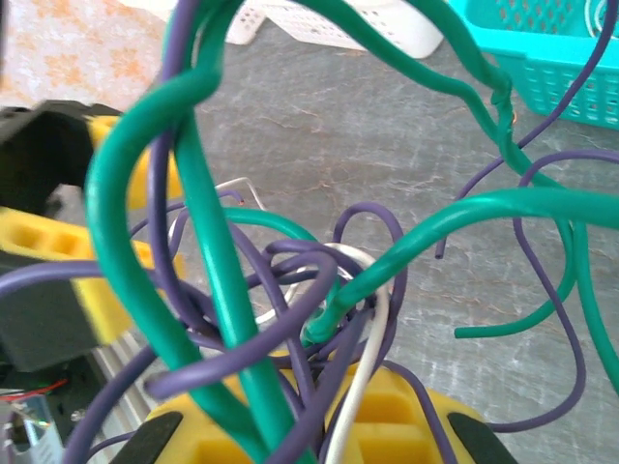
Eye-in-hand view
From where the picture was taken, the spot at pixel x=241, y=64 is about 514 mm away.
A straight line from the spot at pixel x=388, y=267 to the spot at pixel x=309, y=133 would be 341 mm long.
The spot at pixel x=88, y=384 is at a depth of 402 mm.
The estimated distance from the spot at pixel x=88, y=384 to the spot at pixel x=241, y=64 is 432 mm.
